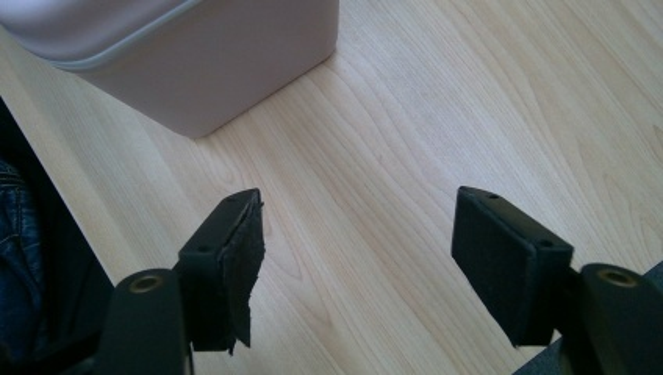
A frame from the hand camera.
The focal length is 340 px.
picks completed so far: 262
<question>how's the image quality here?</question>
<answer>it's a bit soft and grainy, but bright enough to see things clearly.</answer>
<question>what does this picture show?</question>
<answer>a wrist camera view of two black gripper fingers open over a light wood-grain table, with a pale pinkish-grey container near the top left.</answer>
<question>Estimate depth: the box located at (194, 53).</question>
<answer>~0.168m</answer>
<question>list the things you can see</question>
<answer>black gripper fingers, wood-grain table, pale container, some dark blue fabric</answer>
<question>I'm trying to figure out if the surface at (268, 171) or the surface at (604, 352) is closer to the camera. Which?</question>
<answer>the surface at (604, 352)</answer>
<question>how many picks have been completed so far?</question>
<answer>262 picks have been completed so far.</answer>
